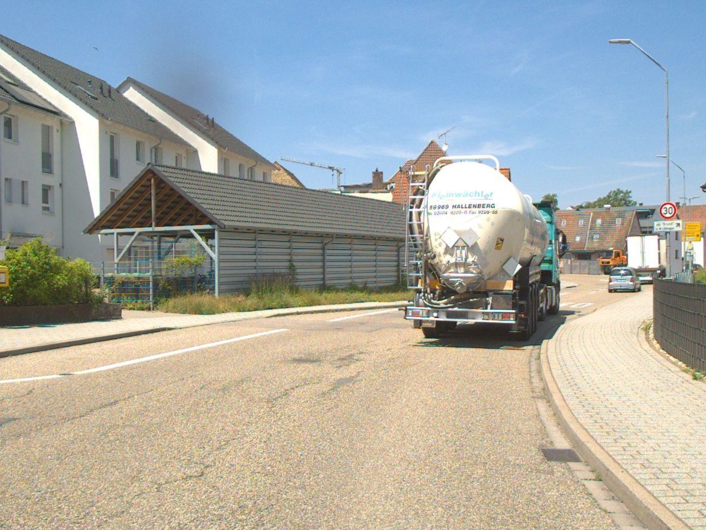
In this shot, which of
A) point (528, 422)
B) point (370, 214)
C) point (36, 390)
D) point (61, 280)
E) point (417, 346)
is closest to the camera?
point (528, 422)

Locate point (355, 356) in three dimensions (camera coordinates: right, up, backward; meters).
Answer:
(0.05, -1.59, -15.06)

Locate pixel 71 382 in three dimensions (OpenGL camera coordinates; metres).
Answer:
(-3.87, -1.54, -11.28)

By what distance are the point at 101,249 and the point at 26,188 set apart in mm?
4521

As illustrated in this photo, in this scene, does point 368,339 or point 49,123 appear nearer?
point 368,339

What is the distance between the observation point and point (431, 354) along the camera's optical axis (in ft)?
51.4

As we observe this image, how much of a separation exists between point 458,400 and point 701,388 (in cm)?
291

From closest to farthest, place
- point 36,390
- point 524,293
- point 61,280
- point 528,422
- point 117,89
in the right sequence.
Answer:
1. point 528,422
2. point 36,390
3. point 524,293
4. point 61,280
5. point 117,89

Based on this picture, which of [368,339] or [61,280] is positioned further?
[61,280]

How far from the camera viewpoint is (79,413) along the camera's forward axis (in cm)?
884

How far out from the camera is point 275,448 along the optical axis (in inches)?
282

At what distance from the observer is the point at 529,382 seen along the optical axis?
11732 mm

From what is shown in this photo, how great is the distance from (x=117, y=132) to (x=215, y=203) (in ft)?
48.9

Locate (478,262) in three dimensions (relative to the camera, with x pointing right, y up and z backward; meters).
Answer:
(2.56, 0.04, -16.88)

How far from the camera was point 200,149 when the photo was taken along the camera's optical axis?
50.7 m

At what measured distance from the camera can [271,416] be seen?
877 centimetres

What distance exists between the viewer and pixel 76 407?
9.13 m

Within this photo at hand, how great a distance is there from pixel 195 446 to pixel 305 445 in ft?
3.26

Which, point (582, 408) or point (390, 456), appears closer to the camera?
point (390, 456)

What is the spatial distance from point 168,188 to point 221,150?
20.3m

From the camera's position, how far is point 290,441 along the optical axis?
756 cm

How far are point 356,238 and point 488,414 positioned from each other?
29.0 meters

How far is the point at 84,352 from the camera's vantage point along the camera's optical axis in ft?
49.7
